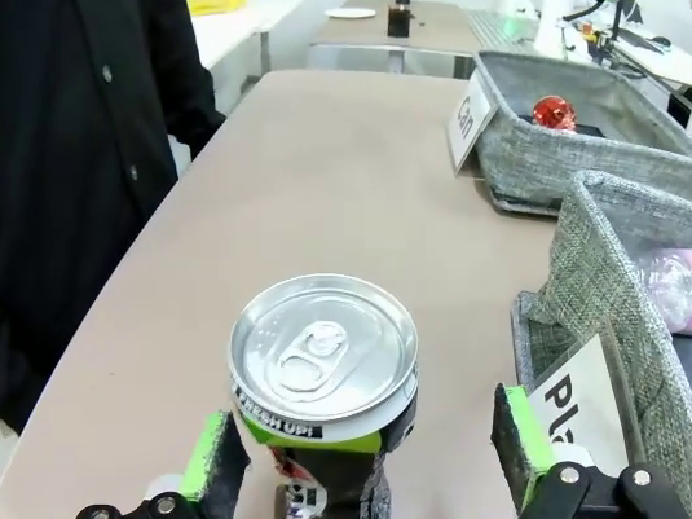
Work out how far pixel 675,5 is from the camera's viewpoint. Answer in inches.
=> 84.9 inches
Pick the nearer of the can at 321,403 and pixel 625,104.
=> The can at 321,403
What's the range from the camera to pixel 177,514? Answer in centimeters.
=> 8.9 centimeters
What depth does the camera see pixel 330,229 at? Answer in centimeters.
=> 38.3 centimeters
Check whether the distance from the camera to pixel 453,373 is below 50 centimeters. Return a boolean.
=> True
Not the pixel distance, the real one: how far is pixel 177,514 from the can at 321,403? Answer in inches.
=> 1.8 inches
